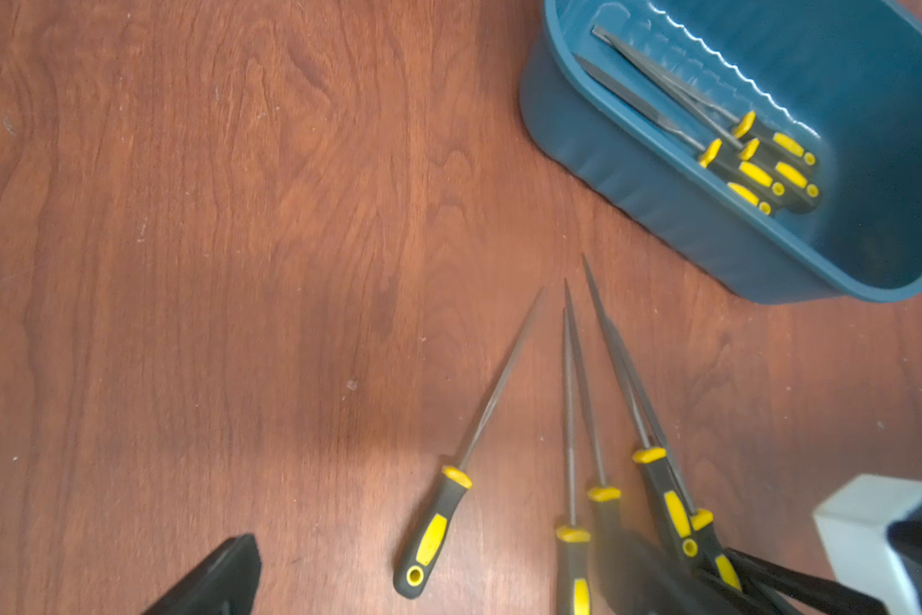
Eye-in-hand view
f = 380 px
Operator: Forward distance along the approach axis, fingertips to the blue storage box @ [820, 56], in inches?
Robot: 9.0 in.
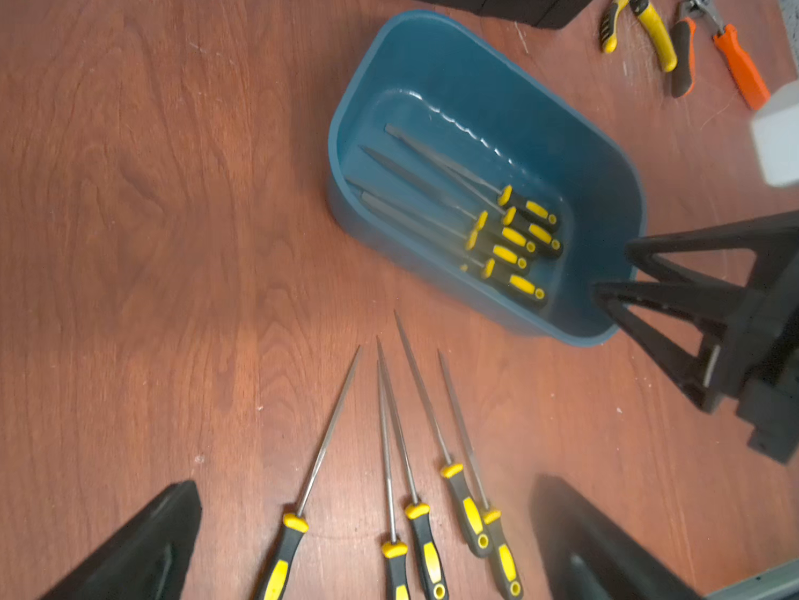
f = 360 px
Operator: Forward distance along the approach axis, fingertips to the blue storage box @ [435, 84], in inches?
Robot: 11.0 in.
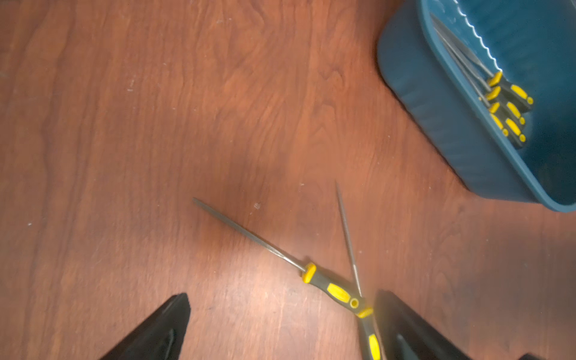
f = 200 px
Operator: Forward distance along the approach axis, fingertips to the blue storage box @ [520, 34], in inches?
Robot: 8.2 in.
